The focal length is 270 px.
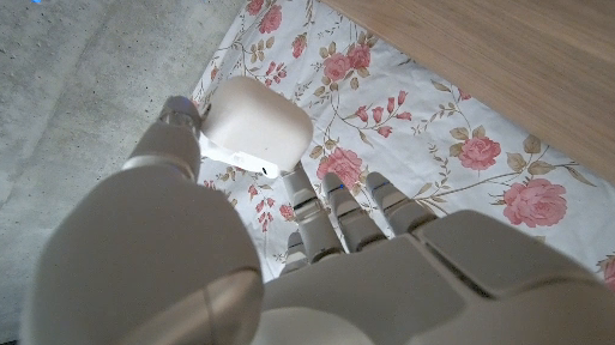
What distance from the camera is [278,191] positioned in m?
0.556

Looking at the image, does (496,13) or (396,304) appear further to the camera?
(496,13)

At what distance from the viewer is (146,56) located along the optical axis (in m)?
0.723

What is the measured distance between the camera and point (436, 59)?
39.8 cm

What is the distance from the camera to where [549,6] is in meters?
0.218

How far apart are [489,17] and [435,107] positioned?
181 millimetres

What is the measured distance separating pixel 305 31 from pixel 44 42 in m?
0.567

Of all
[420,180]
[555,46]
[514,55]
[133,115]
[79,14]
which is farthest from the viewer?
[133,115]

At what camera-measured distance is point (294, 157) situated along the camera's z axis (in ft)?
0.463

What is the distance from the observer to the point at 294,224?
1.722ft

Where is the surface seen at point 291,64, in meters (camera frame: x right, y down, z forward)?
(-0.036, -0.219, 0.601)

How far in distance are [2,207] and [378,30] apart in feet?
3.363

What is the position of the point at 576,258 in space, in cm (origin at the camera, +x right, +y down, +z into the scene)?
(32.1, 9.6, 33.1)

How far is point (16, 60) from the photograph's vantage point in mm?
547

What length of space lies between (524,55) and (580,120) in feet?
0.282

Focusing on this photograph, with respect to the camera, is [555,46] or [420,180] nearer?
[555,46]

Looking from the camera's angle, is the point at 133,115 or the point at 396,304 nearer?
the point at 396,304

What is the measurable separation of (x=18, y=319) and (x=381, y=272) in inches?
58.70

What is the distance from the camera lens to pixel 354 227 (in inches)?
4.99

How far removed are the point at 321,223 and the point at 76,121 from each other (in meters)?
0.854

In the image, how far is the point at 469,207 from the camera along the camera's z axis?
395mm

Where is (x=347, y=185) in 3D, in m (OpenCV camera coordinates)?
(0.071, 0.022, 0.490)

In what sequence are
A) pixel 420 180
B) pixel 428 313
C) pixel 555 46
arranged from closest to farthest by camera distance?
pixel 428 313
pixel 555 46
pixel 420 180
